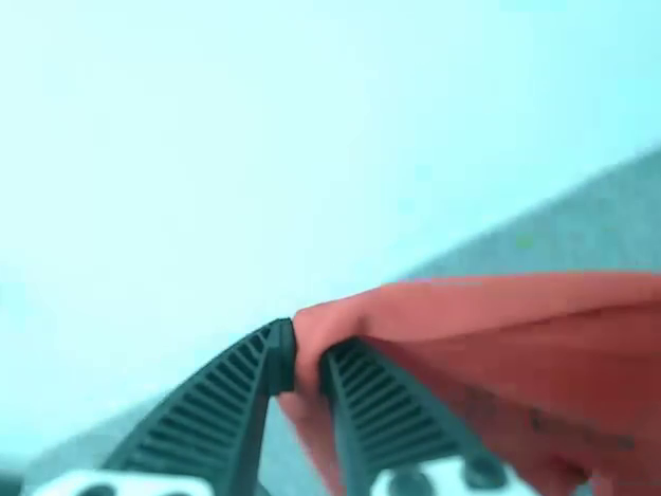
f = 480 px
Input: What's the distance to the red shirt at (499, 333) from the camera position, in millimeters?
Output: That's 139 millimeters.
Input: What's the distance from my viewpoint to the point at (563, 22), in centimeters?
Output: Estimated at 46.3 centimeters.
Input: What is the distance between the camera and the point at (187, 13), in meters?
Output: I'd estimate 0.387 meters.
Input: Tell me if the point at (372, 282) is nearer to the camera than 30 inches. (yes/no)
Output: Yes.
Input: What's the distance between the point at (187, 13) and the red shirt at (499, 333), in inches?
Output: Approximately 14.4 inches.
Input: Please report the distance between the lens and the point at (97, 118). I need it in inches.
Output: The point at (97, 118) sits about 16.6 inches away.
